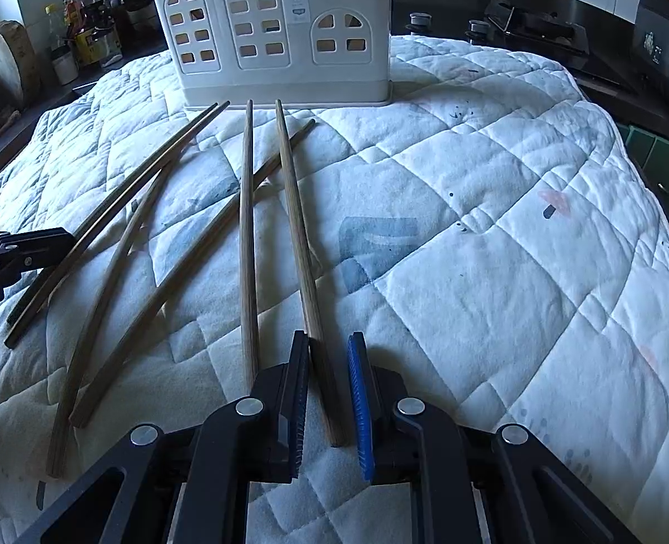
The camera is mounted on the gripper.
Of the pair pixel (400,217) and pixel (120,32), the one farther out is pixel (120,32).
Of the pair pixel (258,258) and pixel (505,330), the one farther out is pixel (258,258).
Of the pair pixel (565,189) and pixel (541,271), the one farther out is pixel (565,189).
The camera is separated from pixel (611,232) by 6.1 inches.
